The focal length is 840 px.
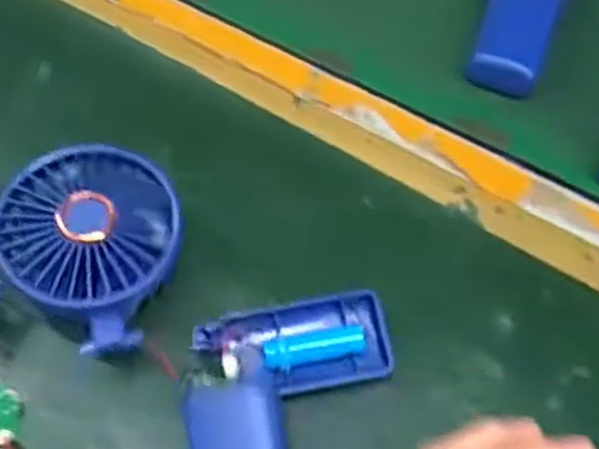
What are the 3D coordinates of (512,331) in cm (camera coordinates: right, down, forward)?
(11.2, 5.6, 43.8)

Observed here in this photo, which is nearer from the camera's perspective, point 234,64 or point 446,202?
point 446,202

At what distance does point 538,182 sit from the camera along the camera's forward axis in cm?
48.3

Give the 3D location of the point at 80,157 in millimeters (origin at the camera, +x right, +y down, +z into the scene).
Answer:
(-109, -33, 430)

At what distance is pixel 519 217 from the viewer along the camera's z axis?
465 millimetres

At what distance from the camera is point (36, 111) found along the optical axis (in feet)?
1.658

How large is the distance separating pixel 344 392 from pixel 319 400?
13 mm

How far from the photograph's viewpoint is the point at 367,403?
41.2 cm

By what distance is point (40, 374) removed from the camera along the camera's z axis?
1.392 ft

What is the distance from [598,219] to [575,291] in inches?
2.09

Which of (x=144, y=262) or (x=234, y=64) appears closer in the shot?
(x=144, y=262)

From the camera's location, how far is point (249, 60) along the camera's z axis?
527 millimetres

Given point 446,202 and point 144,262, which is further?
point 446,202

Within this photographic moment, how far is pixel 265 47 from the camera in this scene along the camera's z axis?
0.536 meters

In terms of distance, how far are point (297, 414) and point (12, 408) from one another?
0.134m

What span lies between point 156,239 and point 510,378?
19.1 cm

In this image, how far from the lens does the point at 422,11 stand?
2.342 ft

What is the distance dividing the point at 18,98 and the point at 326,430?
270 mm

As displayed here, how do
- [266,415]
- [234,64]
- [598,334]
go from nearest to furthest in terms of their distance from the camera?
[266,415] < [598,334] < [234,64]

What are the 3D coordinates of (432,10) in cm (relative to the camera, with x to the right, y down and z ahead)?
(11.3, -18.0, 71.2)

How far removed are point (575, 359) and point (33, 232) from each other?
281 millimetres

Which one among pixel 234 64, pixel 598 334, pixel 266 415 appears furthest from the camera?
pixel 234 64

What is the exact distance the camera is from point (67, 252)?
40.6 cm
